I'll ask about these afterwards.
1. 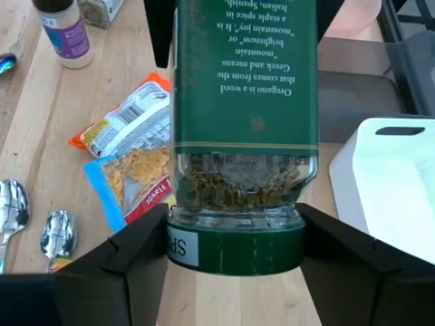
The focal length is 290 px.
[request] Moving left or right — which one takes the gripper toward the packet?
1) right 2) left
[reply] 2
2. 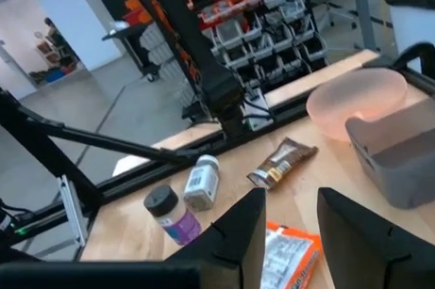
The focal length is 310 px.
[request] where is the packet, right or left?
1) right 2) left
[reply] 1
